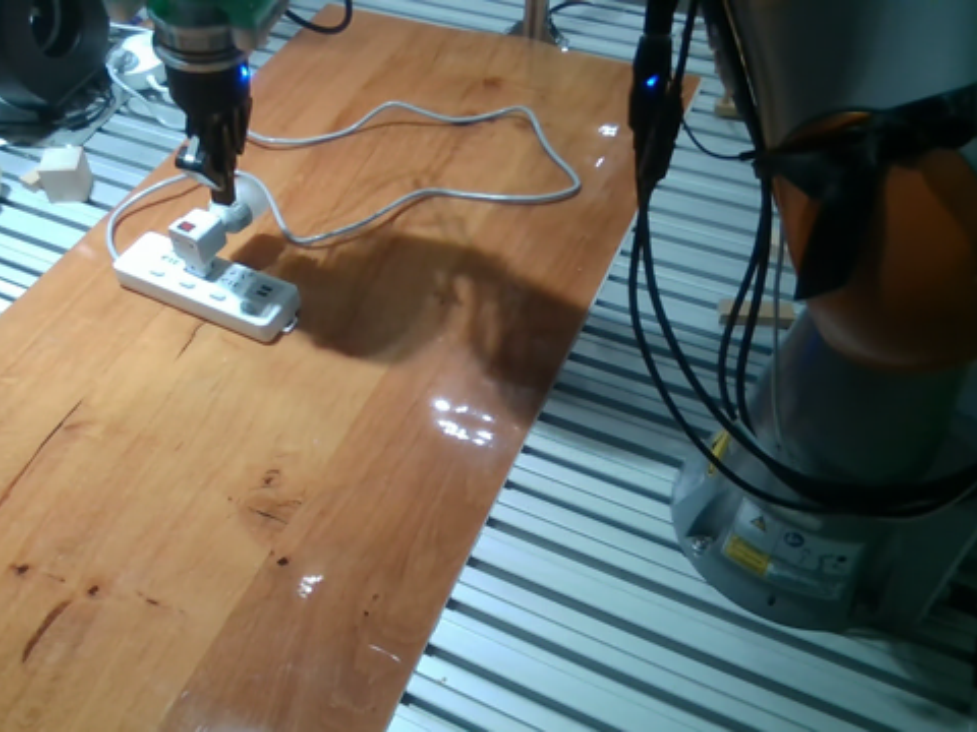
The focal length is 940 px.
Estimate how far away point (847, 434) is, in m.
0.658
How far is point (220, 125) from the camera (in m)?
0.883
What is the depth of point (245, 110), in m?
0.940
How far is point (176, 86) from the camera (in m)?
0.844
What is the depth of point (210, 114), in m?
0.868
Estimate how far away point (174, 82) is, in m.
0.842
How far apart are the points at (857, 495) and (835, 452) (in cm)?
3.8
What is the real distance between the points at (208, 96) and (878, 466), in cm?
62.3
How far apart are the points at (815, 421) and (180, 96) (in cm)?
59.8
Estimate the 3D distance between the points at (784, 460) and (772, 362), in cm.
7.3
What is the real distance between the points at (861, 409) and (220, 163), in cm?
60.5
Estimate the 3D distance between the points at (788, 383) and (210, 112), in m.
0.544
